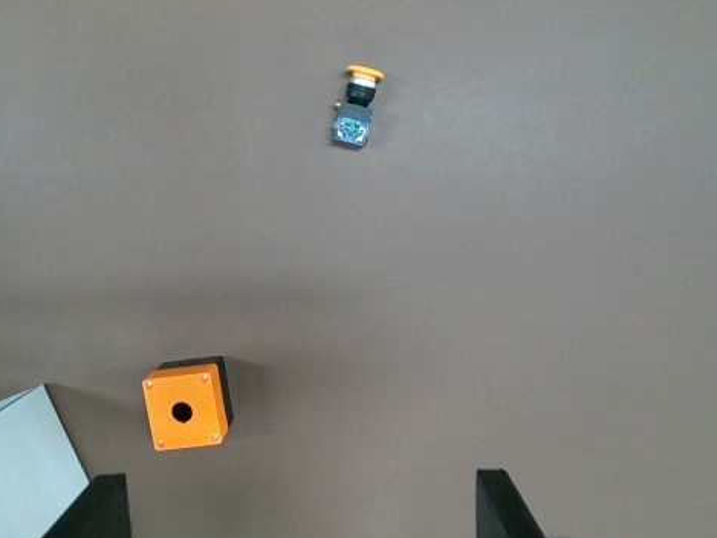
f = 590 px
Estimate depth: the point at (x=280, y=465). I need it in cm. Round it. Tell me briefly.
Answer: The estimated depth of the point at (x=280, y=465) from the camera is 67 cm.
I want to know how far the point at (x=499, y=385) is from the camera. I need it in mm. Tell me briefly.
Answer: The point at (x=499, y=385) appears at a camera distance of 659 mm.
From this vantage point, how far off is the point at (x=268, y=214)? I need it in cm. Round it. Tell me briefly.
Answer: The point at (x=268, y=214) appears at a camera distance of 63 cm.
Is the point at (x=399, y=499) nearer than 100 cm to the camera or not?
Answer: yep
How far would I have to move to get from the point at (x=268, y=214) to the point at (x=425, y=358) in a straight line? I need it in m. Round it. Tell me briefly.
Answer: The estimated distance from the point at (x=425, y=358) to the point at (x=268, y=214) is 0.23 m.
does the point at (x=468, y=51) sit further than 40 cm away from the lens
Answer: yep
